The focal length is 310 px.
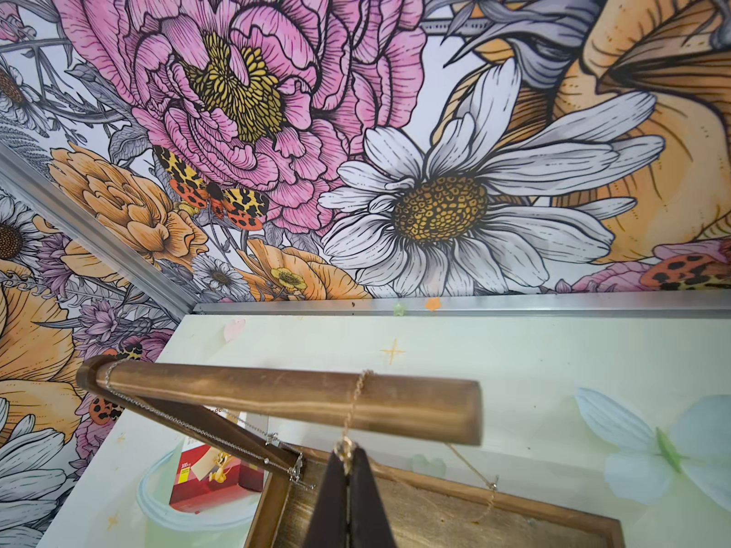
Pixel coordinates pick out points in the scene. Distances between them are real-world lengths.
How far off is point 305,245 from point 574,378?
342 mm

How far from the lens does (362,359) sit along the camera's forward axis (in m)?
0.41

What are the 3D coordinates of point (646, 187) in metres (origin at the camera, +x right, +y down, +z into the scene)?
(0.225, -0.065, 0.265)

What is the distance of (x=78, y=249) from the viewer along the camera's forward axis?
555mm

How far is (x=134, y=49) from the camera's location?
0.28 metres

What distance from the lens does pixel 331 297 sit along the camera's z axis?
0.53 metres

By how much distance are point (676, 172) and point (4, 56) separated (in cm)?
66.5

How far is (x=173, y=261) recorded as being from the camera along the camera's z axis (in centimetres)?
59.5

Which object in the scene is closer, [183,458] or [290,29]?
[290,29]

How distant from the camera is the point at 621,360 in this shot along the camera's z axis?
0.30 m

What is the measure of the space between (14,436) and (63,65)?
21.44 inches

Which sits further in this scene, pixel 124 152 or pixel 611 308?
pixel 124 152

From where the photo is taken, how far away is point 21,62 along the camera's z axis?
33.0cm

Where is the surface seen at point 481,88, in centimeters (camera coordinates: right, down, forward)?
(8.6, -12.8, 23.9)

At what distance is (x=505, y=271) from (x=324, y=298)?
293 mm

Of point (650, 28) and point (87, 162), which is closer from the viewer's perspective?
point (650, 28)

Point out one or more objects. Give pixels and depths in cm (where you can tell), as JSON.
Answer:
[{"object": "gold necklace", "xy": [357, 393]}, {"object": "stand", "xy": [439, 515], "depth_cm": 27.1}]

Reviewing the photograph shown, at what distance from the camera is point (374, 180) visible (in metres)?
0.32
